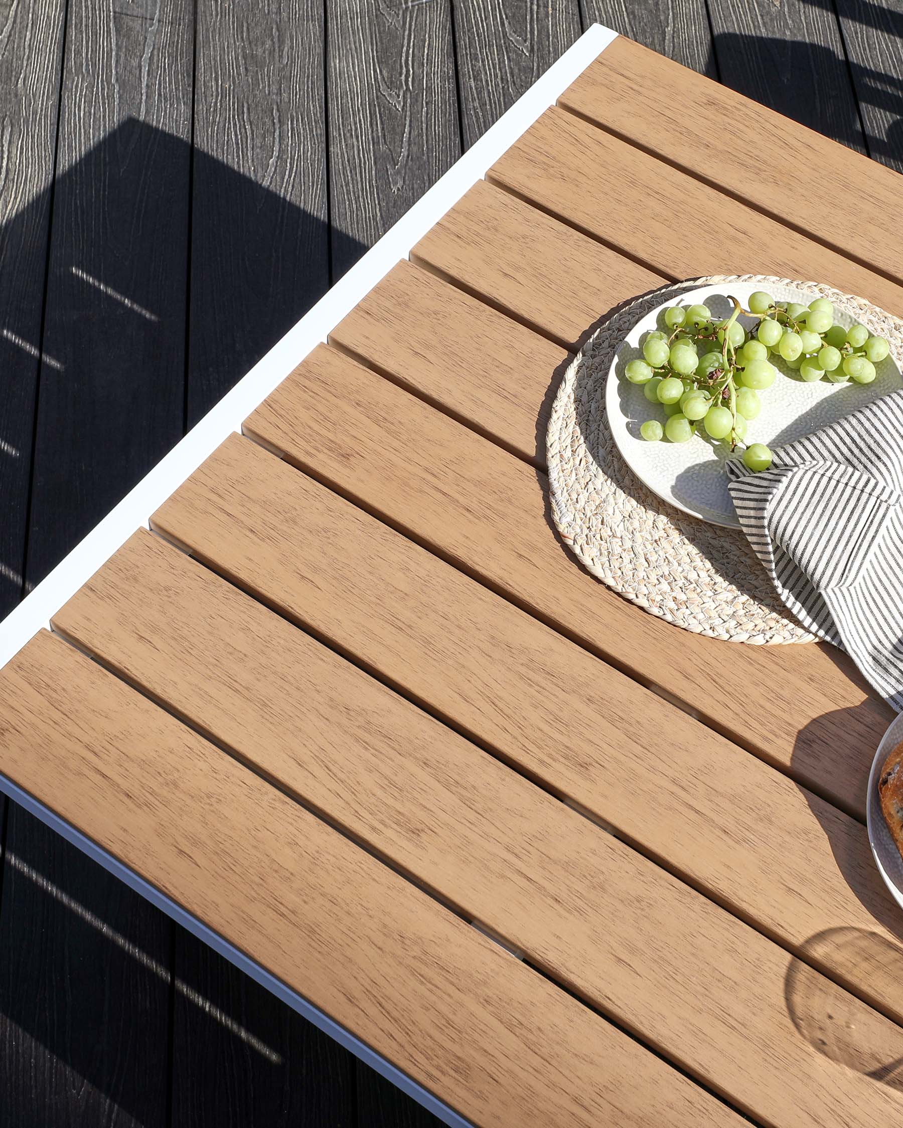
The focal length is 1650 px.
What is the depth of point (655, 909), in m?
1.108
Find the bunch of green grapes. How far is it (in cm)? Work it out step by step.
Pixel: (742, 364)
Opposite edges: (644, 391), (882, 337)
Size in the image = sqrt((882 - 644)^2 + (391 - 337)^2) = 244 px
Actual size ≈ 18.0 cm
Depth = focal length * actual size / size in the image = 1650 * 18.0 / 244 = 121.7 cm
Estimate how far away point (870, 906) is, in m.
1.110
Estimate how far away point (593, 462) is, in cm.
123.4
